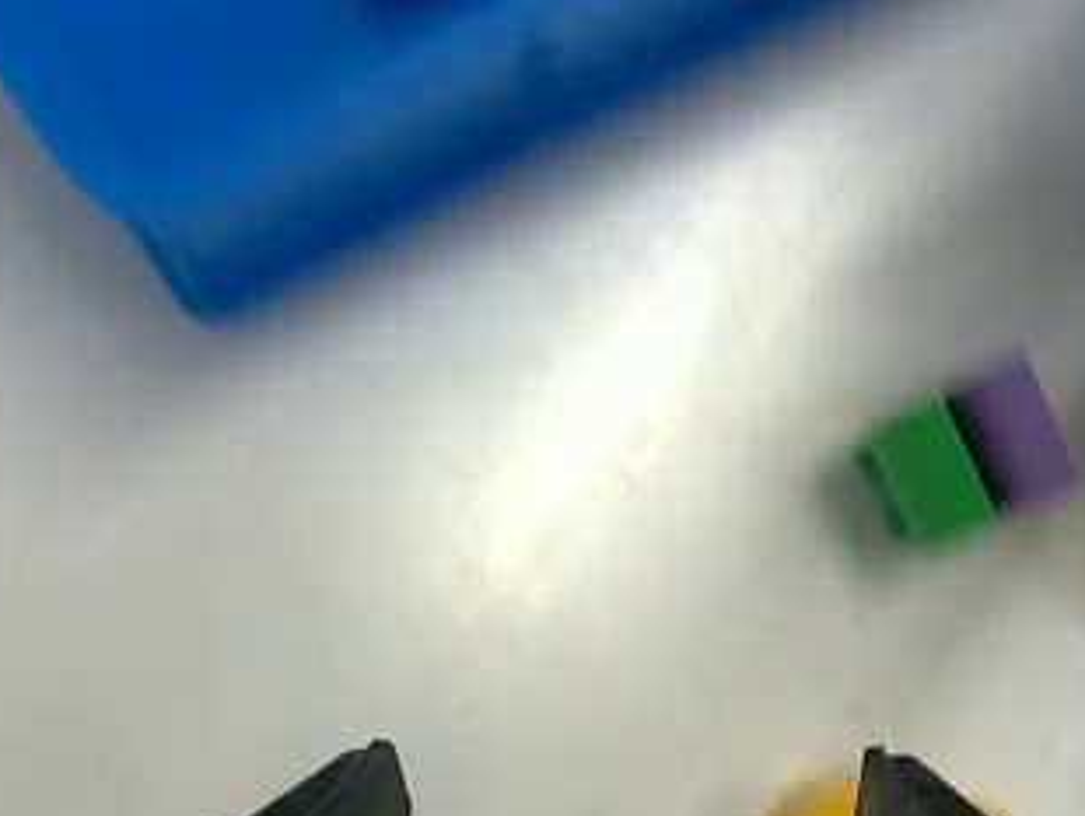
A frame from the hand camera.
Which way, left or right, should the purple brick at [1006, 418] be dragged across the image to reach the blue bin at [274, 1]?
Left.

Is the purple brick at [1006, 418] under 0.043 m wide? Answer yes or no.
Yes.

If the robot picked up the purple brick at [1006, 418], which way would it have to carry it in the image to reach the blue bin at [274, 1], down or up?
Up.

